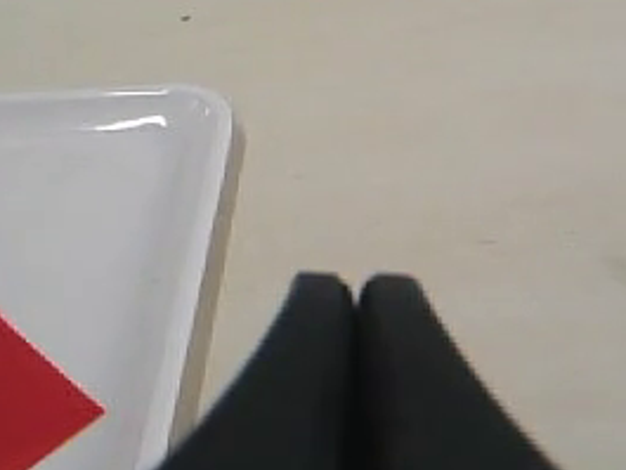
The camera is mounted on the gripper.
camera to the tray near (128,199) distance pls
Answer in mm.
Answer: 441 mm
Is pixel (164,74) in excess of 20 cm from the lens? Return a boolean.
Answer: true
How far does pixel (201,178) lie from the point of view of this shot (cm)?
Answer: 44.5 cm
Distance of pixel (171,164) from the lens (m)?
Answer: 0.454 m
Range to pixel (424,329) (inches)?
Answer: 4.3 in
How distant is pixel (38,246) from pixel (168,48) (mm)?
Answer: 139 mm
